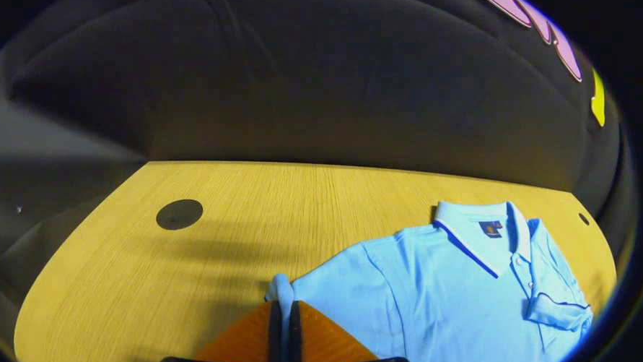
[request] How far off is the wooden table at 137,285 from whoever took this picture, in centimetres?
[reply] 12 centimetres
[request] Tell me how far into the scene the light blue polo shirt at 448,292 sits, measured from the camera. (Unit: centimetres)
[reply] 15 centimetres
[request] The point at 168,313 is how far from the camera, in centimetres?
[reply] 11 centimetres
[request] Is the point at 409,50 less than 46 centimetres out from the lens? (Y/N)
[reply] Y
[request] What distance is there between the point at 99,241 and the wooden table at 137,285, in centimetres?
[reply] 8 centimetres
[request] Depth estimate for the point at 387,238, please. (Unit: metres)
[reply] 0.21 metres
